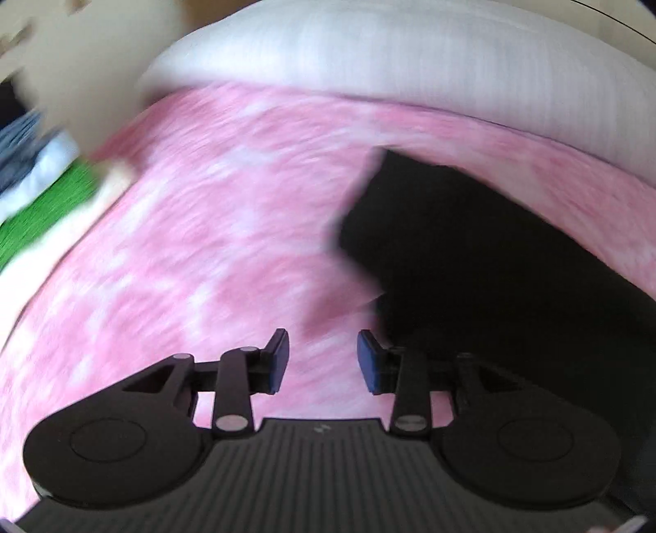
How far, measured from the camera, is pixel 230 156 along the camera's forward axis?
0.296 meters

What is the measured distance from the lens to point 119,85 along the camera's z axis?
0.994m

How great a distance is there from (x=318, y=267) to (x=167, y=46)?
63.48 inches

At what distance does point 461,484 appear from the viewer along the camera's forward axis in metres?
0.041

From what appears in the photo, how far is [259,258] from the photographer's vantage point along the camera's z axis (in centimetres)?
20.7

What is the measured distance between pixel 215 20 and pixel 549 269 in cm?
176.9

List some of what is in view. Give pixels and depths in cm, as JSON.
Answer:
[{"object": "pink rose-patterned blanket", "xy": [213, 229], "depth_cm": 23.1}, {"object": "white striped duvet", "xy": [369, 49], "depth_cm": 29.3}, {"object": "black garment", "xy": [471, 254], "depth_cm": 18.2}]

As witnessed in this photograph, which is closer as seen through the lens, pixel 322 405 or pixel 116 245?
pixel 322 405

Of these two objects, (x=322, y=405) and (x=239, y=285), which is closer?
(x=322, y=405)

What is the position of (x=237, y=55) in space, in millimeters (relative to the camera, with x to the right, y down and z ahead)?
(-131, -316, 376)

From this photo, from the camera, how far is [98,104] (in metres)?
0.947

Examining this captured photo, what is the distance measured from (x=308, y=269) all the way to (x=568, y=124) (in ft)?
1.028

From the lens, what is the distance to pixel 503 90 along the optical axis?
0.810 feet

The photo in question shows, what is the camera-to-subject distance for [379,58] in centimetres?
29.5

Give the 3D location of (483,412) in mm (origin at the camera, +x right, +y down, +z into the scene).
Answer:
(38, 36, 60)

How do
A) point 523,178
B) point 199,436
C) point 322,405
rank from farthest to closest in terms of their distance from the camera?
point 523,178 > point 322,405 > point 199,436

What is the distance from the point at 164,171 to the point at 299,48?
232 mm

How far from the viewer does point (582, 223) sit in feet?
0.596
